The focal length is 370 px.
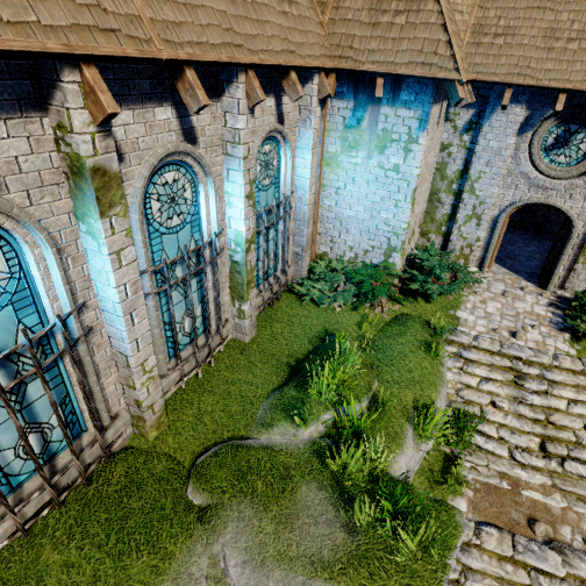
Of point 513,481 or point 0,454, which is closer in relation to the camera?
point 0,454

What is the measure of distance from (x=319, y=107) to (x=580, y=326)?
928cm

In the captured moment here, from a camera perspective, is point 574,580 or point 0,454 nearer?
point 0,454

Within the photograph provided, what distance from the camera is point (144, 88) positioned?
16.7 ft

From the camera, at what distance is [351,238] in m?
11.2

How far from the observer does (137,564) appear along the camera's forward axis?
5.16m

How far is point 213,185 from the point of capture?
678 cm

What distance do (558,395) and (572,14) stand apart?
998 centimetres

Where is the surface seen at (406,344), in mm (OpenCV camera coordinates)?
(2921, 1310, 9376)

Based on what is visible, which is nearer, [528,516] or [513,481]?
[528,516]

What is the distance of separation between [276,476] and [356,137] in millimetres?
8181

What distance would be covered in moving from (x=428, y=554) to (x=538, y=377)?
647 cm

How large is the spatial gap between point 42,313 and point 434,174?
11.3 meters

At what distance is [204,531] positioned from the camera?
18.3 feet

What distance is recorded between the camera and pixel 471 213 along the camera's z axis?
38.6 feet

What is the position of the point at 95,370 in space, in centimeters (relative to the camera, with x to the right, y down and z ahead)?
(-292, 114, 586)

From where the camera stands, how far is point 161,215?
616cm

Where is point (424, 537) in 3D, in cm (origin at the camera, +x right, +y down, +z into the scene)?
(185, 340, 520)

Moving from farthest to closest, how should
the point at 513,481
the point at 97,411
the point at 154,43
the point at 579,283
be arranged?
the point at 579,283
the point at 513,481
the point at 97,411
the point at 154,43

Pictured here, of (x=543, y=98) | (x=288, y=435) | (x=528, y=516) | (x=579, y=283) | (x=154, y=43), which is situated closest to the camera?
(x=154, y=43)

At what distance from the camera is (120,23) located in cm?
418

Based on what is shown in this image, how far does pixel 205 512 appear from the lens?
19.1 feet

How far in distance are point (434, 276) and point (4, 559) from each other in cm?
1060
